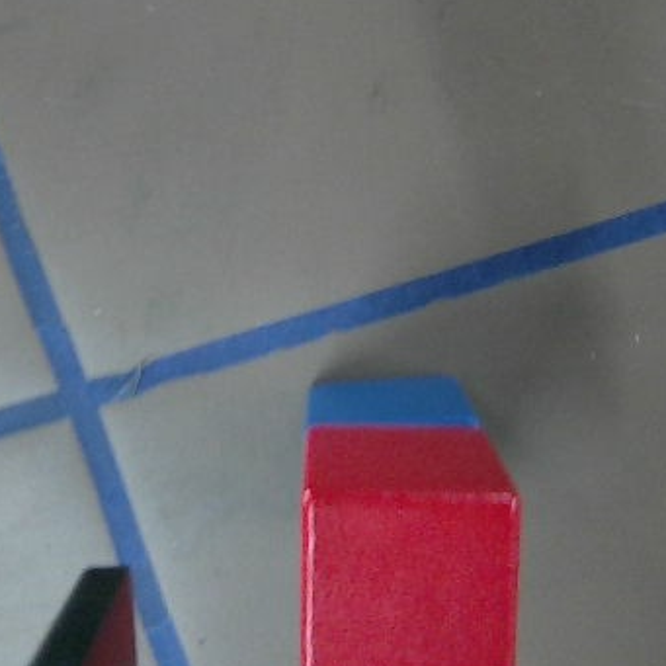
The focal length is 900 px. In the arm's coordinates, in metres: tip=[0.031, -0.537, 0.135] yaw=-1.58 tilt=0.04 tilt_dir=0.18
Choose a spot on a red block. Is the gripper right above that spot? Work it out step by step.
Red block: at (407, 506)
Going straight down, the gripper lands at: (393, 511)
Offset right in the image ≈ 0.003 m
Offset up in the image ≈ 0.001 m
Image right, in the arm's axes = (cos(yaw), sin(yaw)) = (cos(-1.58), sin(-1.58)) = (-0.009, -1.000)
Image up, in the arm's axes = (-sin(yaw), cos(yaw)) = (1.000, -0.009)
Move = offset right · image right + offset up · image up = 0.003 · (-0.009, -1.000) + 0.001 · (1.000, -0.009) = (0.001, -0.003) m
Target = tip + move = (0.031, -0.537) + (0.001, -0.003) = (0.032, -0.540) m
Distance to move = √(0.001² + (-0.003)²) = 0.003 m
Lined up (within 0.02 m)? 0.003 < 0.02, so yes
